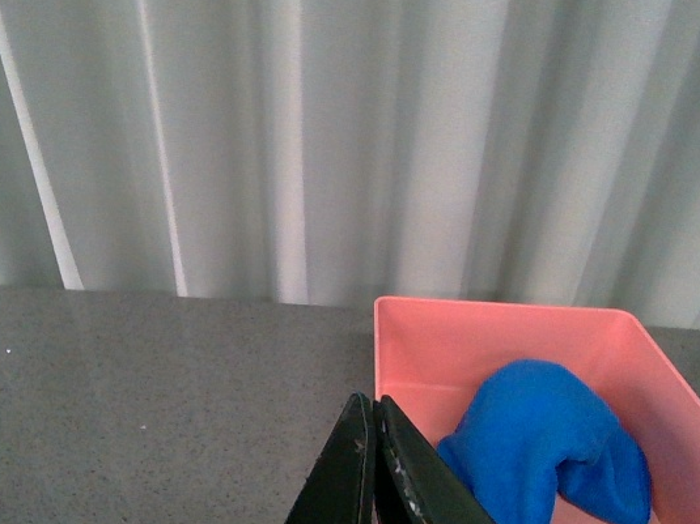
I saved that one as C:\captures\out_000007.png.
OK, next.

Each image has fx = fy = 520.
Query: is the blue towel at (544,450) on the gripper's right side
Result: Yes.
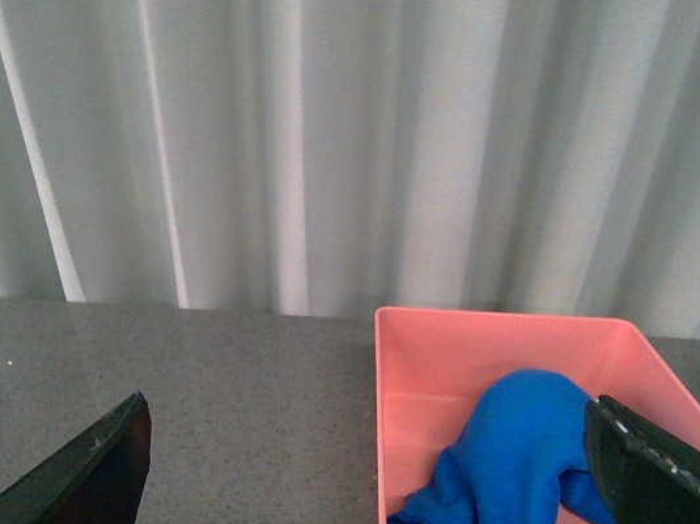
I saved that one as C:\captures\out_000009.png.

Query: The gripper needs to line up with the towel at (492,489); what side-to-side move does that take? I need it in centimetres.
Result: 11.9 right
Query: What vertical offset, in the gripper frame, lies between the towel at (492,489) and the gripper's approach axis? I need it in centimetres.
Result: 24.2 down
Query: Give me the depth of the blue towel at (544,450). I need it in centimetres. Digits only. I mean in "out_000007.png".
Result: 37.9
